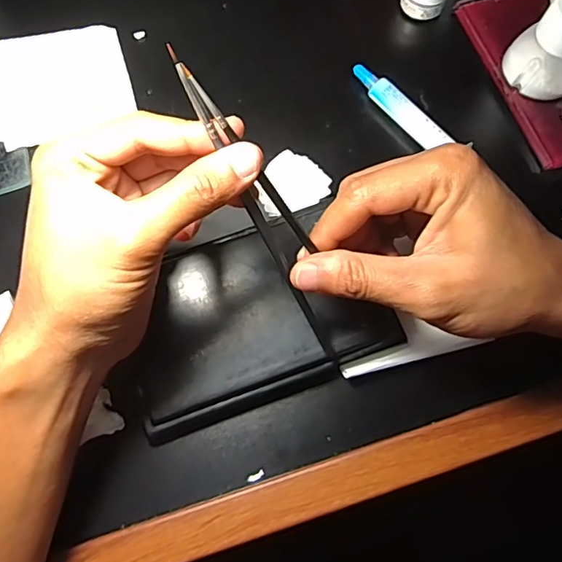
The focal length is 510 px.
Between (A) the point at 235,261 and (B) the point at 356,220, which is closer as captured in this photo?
(B) the point at 356,220

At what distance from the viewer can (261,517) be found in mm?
292

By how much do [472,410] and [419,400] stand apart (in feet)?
0.094

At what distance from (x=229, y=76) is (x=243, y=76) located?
0.010 m

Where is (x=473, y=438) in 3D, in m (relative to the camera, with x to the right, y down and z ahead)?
(0.105, 0.084, 0.304)

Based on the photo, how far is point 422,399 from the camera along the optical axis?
316 mm

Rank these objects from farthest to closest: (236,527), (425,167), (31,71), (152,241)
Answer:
(31,71), (236,527), (425,167), (152,241)

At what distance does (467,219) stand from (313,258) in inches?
2.78

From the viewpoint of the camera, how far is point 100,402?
291 mm

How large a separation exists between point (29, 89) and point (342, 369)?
11.42 inches

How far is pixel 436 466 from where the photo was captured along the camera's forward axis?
0.987 feet

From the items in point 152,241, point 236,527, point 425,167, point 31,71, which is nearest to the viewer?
point 152,241

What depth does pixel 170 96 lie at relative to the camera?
1.175ft

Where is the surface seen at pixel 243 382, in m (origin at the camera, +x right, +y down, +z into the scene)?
(-0.021, 0.054, 0.294)

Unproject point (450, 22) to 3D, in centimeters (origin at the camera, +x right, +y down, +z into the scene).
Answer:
(13.5, -20.6, 39.0)

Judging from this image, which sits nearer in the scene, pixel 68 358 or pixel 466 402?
pixel 68 358

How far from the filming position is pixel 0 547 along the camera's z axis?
8.83 inches

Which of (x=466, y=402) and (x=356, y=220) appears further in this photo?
(x=466, y=402)

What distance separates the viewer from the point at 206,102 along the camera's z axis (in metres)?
0.203

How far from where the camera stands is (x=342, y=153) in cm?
34.9

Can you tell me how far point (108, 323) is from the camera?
209 millimetres

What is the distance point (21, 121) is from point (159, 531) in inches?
10.88
